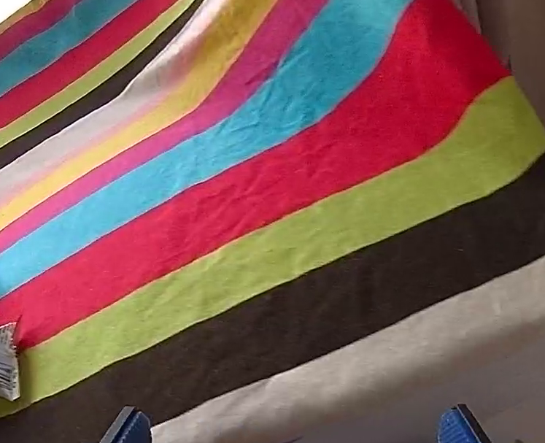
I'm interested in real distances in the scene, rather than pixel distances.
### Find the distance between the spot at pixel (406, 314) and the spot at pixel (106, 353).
15.7 cm

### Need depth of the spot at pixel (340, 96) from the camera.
27.8 cm

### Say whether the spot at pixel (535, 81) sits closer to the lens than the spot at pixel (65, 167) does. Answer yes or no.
no

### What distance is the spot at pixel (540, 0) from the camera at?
48.7 cm

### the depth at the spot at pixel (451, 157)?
22.3 cm

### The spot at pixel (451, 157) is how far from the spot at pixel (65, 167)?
35.9 cm

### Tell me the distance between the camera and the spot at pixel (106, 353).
22.4 cm

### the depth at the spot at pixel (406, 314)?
17.5 cm

